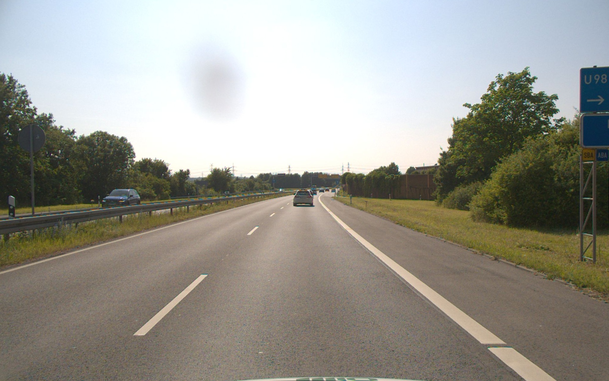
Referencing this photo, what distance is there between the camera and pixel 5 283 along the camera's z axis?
27.8 feet

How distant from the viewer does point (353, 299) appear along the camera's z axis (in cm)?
732

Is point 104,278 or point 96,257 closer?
point 104,278

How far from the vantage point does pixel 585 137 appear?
10835 mm

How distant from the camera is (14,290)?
25.8 ft

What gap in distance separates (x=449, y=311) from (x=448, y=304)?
452 millimetres

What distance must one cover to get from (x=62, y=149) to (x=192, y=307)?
5886 centimetres

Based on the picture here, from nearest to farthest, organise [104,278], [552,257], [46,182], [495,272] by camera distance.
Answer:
[104,278], [495,272], [552,257], [46,182]

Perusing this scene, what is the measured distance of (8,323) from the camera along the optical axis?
5.82 meters

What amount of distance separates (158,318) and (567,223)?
19.9 metres

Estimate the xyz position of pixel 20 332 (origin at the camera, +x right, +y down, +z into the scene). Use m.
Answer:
(-3.14, 1.50, 5.56)

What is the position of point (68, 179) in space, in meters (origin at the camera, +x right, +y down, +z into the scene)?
(-28.55, -0.88, 60.60)

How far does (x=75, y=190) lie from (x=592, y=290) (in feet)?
195

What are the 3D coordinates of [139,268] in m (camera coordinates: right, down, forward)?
(-3.36, 1.53, 10.13)

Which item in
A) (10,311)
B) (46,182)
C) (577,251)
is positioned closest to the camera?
(10,311)

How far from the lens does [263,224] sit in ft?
77.4

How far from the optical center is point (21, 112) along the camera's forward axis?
50064 millimetres

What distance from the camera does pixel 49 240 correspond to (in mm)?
13723

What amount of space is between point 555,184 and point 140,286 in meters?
18.6

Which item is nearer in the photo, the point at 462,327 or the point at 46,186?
the point at 462,327

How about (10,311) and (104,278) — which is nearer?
(10,311)

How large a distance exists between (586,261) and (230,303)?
8.49 m

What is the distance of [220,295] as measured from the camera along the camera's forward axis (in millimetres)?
7563
